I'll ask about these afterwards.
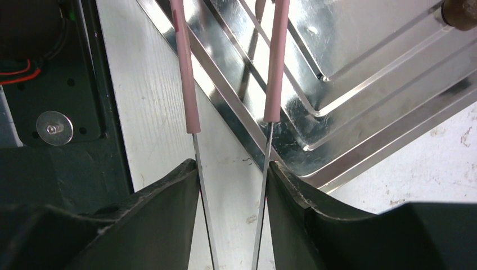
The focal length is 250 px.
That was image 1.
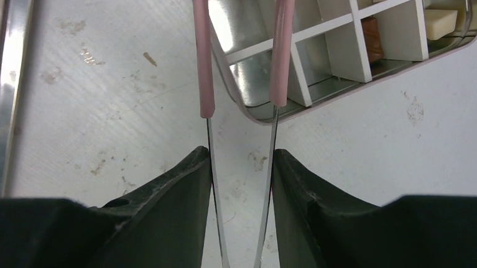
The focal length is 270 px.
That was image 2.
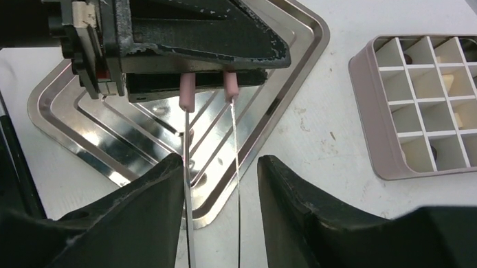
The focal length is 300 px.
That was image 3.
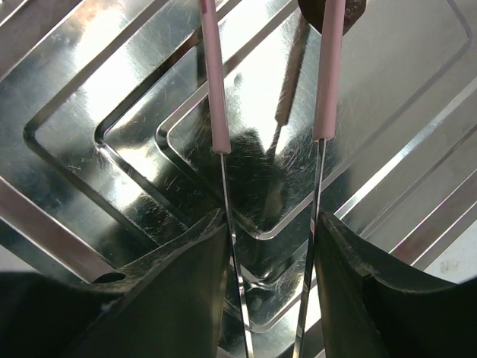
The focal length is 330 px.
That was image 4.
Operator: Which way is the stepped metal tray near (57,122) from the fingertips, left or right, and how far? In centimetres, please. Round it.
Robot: left by 11 centimetres
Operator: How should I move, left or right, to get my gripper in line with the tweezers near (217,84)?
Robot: left
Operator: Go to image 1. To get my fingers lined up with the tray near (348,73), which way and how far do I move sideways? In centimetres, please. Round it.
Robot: right by 10 centimetres
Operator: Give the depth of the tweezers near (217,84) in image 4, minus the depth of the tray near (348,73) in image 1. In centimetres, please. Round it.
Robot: -6 centimetres
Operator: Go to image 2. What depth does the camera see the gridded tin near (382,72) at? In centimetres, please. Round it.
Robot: ~20 centimetres
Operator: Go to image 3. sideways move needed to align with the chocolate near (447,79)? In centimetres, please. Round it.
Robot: right by 30 centimetres
